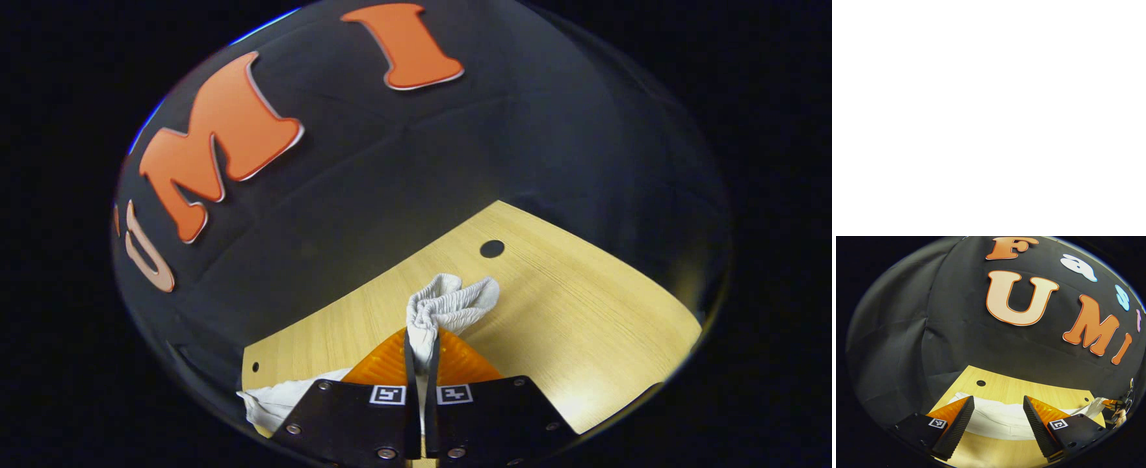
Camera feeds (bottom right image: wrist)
1. What is the direct line distance between the white cotton trousers at (999, 421) and the surface at (922, 379), in centimetres? Roughly is fine. Don't use digits.
Fifty-seven centimetres
2. What is the direct line distance between the surface at (1033, 327) and the surface at (1008, 406), in centimetres? Roughly is fine. Don't use digits.
Forty-six centimetres
3. What is the direct line distance between the surface at (977, 330) and the surface at (959, 410), in centimetres? Roughly is fine. Don't use digits.
Forty-nine centimetres
4. What is the direct line distance between the surface at (926, 352) and the surface at (1067, 286), in centimetres? Roughly is fine. Don't use digits.
Eighty-seven centimetres
5. What's the camera's distance to the surface at (959, 410), in centimetres? Roughly is fine. Don't use digits.
Ten centimetres
6. Please report the distance between the lens and the white cotton trousers at (999, 421). (in centimetres) Roughly is fine. Don't use digits.
Thirty-six centimetres
7. Is the surface at (926, 352) set back farther from the camera than the surface at (1033, 327)?
Yes
8. Find the depth of the surface at (977, 330). (in centimetres) Roughly is fine. Don't use digits.
Fifty-four centimetres
